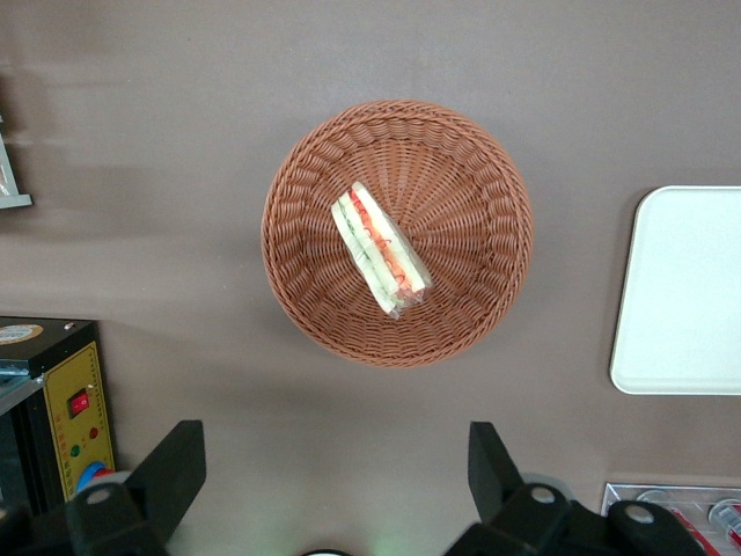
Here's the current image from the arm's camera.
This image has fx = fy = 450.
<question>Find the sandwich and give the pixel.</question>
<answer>(x=381, y=251)</answer>
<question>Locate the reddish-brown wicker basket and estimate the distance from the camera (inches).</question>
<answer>(x=475, y=174), 19.7 inches</answer>
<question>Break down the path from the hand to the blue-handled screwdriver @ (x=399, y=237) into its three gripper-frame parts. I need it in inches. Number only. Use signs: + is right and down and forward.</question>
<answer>no blue-handled screwdriver visible</answer>
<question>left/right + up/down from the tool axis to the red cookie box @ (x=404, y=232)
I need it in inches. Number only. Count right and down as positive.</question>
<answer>not in this picture</answer>
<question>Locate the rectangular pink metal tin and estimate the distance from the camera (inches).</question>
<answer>rectangular pink metal tin not visible</answer>
